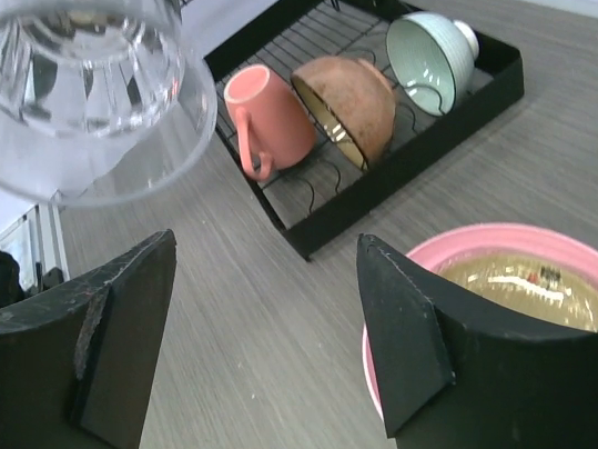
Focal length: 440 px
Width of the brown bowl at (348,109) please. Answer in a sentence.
The real width of the brown bowl at (348,109) is roughly 105 mm.
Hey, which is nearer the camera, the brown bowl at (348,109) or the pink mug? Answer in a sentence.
Depth-wise, of the brown bowl at (348,109) and the pink mug, the nearer is the brown bowl.
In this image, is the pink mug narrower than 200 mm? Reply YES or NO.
YES
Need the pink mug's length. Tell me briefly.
Physically, the pink mug is about 123 mm in length.
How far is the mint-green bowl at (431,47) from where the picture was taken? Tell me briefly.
The mint-green bowl at (431,47) sits 442 mm from the camera.
